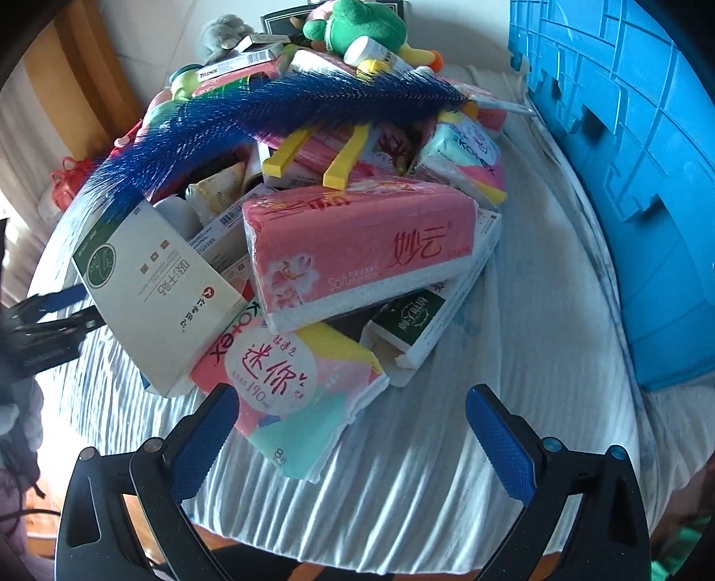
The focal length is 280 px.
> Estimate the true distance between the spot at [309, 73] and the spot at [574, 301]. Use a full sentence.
The spot at [309, 73] and the spot at [574, 301] sit about 269 mm from each other.
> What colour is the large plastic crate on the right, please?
The crate is bright blue.
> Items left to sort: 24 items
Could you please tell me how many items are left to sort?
There are 24 items left to sort.
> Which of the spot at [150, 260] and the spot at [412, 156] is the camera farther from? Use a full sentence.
Of the spot at [150, 260] and the spot at [412, 156], the one farther from the camera is the spot at [412, 156].
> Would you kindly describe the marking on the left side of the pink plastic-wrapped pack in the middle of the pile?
It has a pale flower design printed on it.
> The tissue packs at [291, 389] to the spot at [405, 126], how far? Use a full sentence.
Measured point to point, the tissue packs at [291, 389] and the spot at [405, 126] are 214 mm apart.
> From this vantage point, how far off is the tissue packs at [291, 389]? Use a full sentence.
The tissue packs at [291, 389] lie at roughly 112 mm from the camera.
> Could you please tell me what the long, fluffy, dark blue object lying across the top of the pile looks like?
It looks like a large feather or plume.
